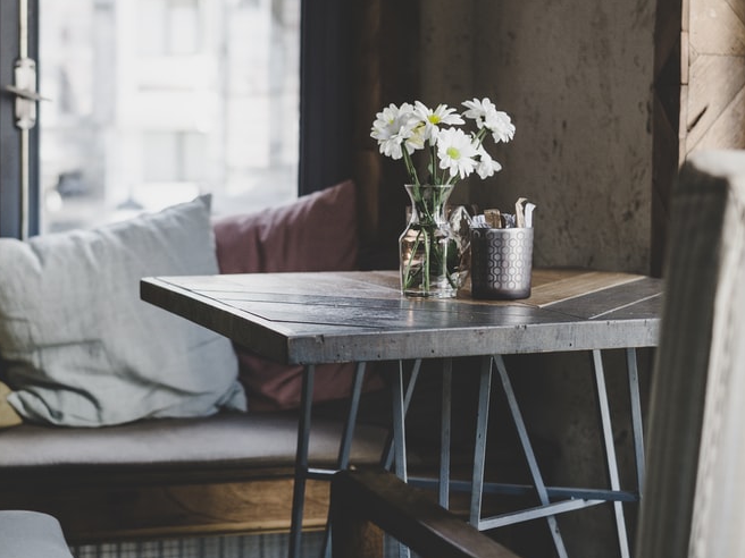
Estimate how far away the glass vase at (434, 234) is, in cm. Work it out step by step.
Endpoints: (435, 184), (432, 298)
True span ≈ 18.0 cm
Apparent span = √((435 - 432)² + (298 - 184)²) = 114 px
Focal length ≈ 1090 px
Depth = focal length × true span / apparent span = 1090 × 18.0 / 114 = 172.1 cm
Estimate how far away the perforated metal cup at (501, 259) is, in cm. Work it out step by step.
Endpoints: (501, 228), (501, 300)
True span ≈ 11.1 cm
Apparent span = 300 - 228 = 72 px
Depth = focal length × true span / apparent span = 1090 × 11.1 / 72 = 168.0 cm
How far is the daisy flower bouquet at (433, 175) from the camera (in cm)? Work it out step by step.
Endpoints: (443, 103), (443, 298)
True span ≈ 30.6 cm
Apparent span = 298 - 103 = 195 px
Depth = focal length × true span / apparent span = 1090 × 30.6 / 195 = 171.0 cm
